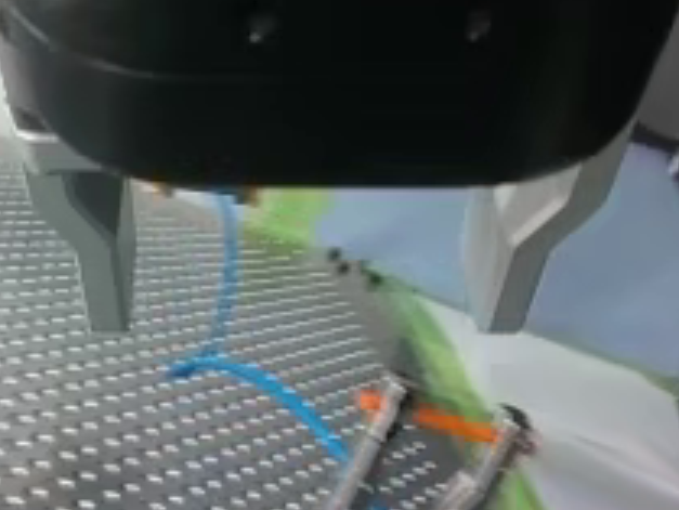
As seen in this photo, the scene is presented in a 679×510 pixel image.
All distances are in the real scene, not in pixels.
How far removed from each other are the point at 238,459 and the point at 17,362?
4.68 inches

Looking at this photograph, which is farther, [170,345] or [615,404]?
[615,404]

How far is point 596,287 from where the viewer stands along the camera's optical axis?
111.5 cm

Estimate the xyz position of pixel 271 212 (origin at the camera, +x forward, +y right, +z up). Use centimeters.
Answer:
(86.7, -6.0, 3.7)

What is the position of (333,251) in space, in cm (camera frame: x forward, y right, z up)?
(88.5, -0.6, 0.3)

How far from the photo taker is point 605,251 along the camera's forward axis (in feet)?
3.866

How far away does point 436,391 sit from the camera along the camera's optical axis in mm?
680

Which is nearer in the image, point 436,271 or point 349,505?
point 349,505

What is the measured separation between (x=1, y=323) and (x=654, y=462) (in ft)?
1.689

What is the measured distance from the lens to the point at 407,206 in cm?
114.7

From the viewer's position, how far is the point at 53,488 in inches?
15.44

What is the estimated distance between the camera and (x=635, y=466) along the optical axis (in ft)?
2.445

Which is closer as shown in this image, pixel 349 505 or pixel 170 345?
pixel 349 505

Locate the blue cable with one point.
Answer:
(294, 407)

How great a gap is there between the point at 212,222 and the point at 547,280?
42.0 cm

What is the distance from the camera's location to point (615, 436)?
779 mm

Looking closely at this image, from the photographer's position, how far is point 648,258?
1206 millimetres

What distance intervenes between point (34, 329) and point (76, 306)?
0.049 metres
